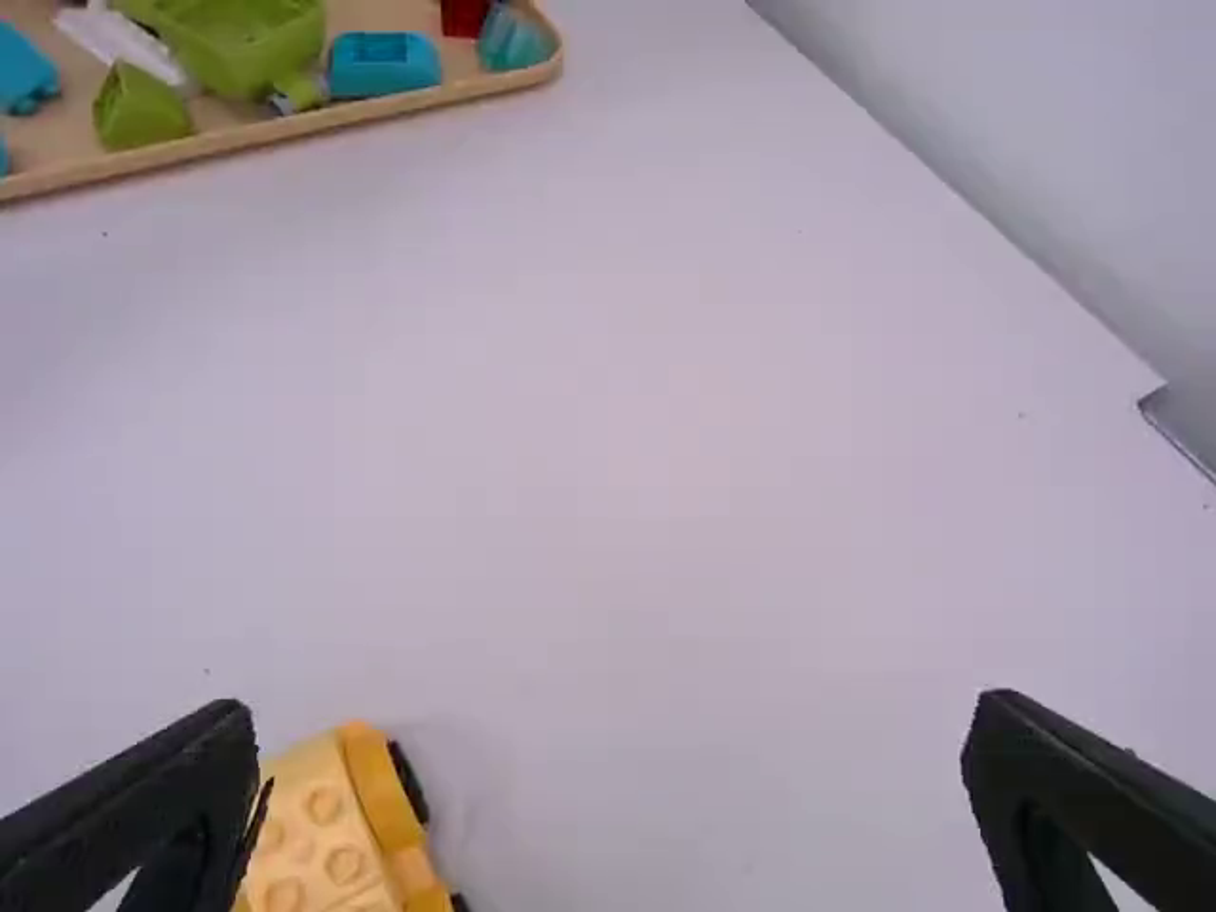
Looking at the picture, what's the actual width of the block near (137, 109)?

3.9 cm

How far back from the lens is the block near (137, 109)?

35.8 cm

